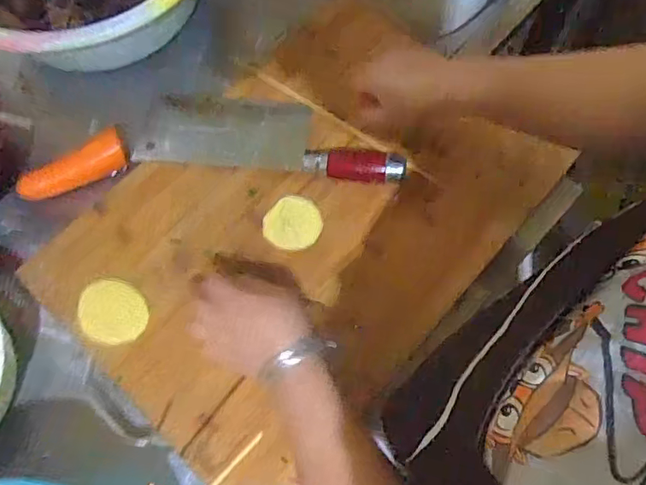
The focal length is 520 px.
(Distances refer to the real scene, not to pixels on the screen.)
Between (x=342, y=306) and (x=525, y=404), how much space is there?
305mm

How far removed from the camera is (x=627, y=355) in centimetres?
19.4

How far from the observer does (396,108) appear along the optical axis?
0.503 metres

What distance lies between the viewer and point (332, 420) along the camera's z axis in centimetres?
39.2

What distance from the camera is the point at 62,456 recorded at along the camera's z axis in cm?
52.6

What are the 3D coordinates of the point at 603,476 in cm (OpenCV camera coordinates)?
(9.5, 7.9, 17.6)

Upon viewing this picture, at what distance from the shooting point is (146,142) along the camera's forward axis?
596 mm

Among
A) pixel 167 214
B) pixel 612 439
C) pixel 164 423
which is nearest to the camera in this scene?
pixel 612 439

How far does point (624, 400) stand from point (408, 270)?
341 mm

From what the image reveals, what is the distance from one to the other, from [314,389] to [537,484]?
23.3 cm

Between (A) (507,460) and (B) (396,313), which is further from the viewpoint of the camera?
(B) (396,313)

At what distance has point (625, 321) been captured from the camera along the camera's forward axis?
0.201 metres

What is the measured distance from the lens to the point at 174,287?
1.719ft

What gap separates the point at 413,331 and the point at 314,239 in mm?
137

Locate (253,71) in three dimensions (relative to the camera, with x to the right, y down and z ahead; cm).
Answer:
(-8.5, -20.9, 63.3)

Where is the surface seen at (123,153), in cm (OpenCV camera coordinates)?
(-22.8, -10.2, 59.2)

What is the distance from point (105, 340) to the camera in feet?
1.684

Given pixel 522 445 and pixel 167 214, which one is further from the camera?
pixel 167 214

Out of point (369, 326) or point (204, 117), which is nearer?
point (369, 326)

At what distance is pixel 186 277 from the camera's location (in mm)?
529

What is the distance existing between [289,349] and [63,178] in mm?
357

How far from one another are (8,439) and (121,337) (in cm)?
15.0

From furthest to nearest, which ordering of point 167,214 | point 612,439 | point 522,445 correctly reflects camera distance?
point 167,214
point 522,445
point 612,439
